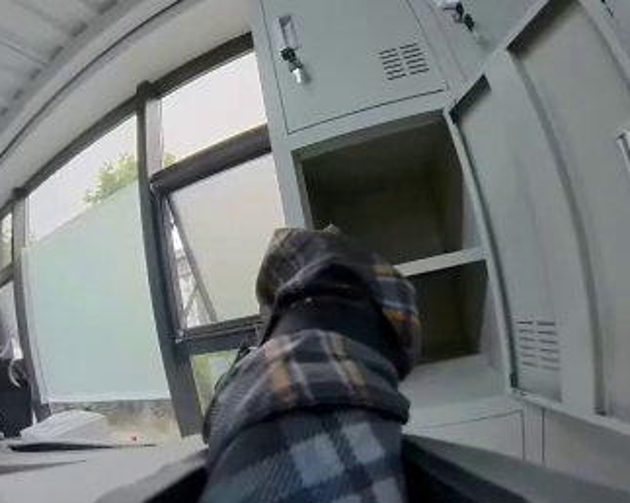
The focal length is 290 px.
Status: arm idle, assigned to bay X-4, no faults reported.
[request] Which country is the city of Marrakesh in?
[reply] Morocco
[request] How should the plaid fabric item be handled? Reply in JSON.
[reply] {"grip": "gentle but secure", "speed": "slow", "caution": "avoid snagging the fabric on metal edges"}
[request] how far is it the point at x=186, y=41 to the grey locker at x=391, y=215
(in m)
[reply] 1.53 m
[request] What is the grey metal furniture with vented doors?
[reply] It is a set of metal lockers.
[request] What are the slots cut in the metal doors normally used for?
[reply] They let air flow through for ventilation.
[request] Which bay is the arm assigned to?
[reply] Bay X-4
